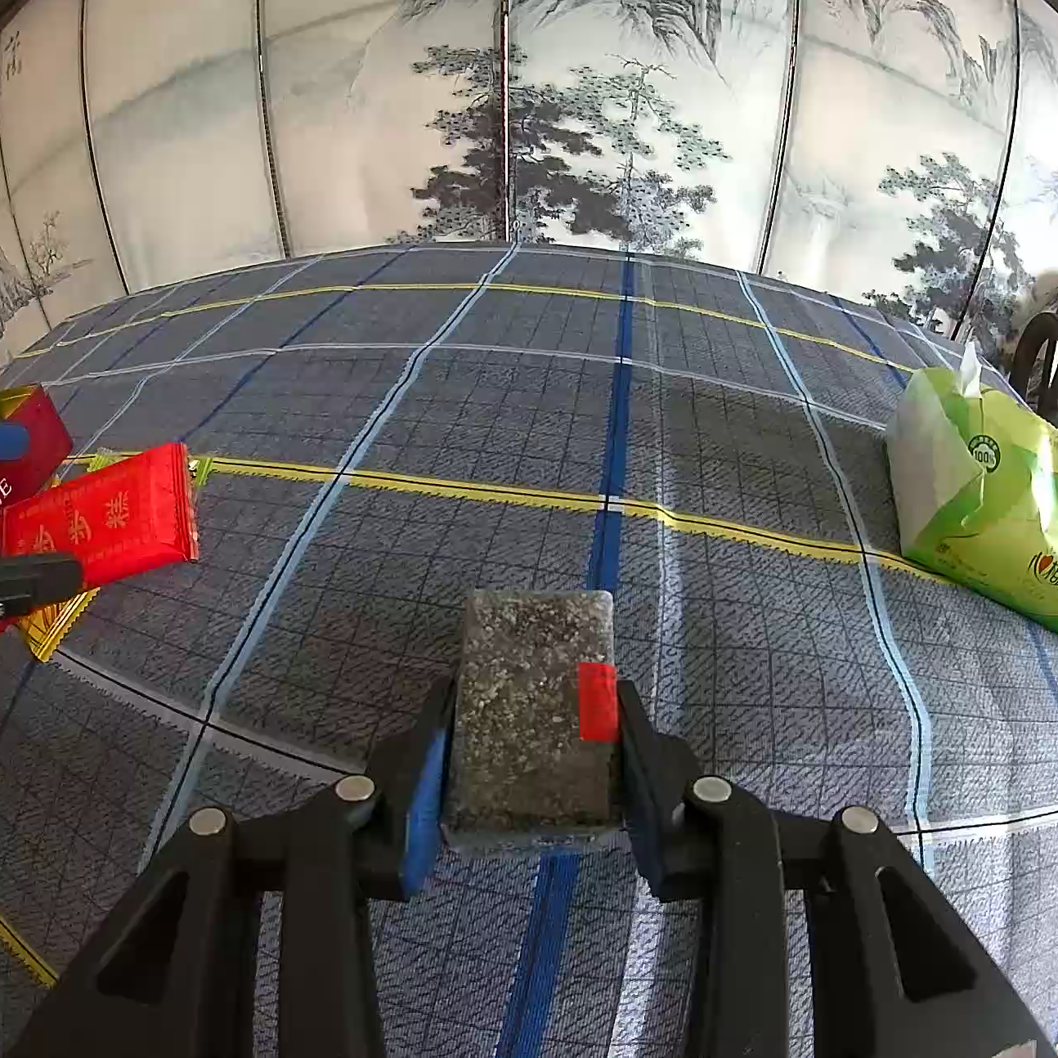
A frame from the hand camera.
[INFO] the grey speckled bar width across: 34 mm
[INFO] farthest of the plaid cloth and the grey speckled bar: The plaid cloth
